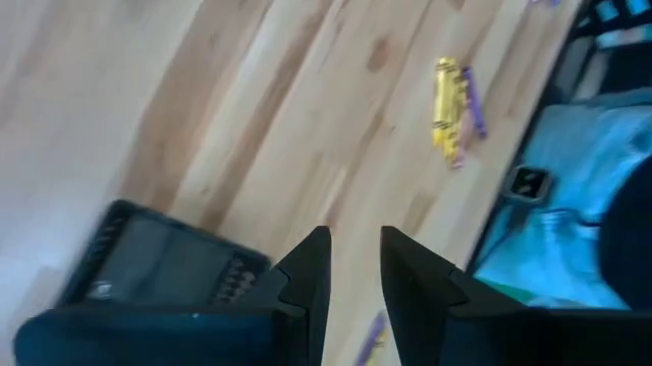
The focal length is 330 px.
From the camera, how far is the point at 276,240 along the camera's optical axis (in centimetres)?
29.9

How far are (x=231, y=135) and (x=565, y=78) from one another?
0.521m

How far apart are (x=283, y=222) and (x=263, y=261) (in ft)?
0.206

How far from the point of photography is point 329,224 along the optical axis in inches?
12.73

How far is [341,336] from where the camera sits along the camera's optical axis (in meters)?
0.354

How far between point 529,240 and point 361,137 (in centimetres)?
27.0

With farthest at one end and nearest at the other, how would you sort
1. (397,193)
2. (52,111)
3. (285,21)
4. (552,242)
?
(552,242), (397,193), (285,21), (52,111)

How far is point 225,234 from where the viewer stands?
276 mm

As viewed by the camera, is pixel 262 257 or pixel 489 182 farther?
pixel 489 182

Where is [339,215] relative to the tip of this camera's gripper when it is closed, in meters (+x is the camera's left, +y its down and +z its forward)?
(-0.001, 0.010, 0.217)

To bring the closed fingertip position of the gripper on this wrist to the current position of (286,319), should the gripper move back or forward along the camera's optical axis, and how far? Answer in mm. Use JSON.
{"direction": "back", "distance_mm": 73}

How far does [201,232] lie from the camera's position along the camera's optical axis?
0.846ft

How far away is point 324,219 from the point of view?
0.320 meters

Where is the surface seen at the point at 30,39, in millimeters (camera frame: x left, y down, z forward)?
(181, -89, 198)

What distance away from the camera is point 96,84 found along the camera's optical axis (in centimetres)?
21.7

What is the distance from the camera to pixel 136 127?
0.232 metres

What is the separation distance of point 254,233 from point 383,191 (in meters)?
0.141

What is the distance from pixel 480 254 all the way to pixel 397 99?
0.250 metres

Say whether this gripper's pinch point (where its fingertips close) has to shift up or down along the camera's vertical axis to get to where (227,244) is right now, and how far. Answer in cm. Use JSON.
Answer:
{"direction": "down", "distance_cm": 2.4}

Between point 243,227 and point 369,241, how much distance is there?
0.136 m

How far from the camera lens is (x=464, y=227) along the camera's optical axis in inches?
16.55

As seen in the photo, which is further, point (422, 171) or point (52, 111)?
point (422, 171)

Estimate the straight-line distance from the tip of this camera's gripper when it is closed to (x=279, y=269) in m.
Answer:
0.042

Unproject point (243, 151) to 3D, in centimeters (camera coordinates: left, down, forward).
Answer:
(6.9, -2.8, 27.2)

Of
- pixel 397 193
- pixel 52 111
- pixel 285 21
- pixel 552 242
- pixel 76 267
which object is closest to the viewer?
pixel 52 111

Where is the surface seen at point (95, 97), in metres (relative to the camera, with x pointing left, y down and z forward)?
(0.155, -0.059, 0.218)
